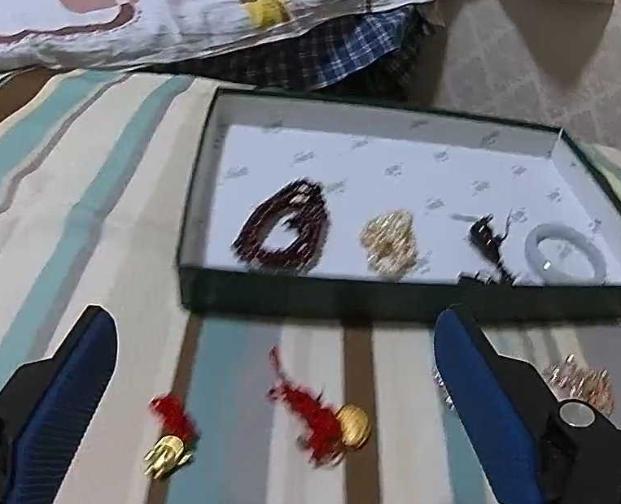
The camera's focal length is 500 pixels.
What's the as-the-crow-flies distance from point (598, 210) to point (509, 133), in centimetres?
11.1 cm
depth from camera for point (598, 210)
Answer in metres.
0.372 m
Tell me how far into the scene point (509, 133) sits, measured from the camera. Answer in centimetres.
42.7 cm
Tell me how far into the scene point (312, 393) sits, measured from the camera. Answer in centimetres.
22.4 cm
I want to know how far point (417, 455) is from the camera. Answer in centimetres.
21.6 cm
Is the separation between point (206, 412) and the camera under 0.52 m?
Yes
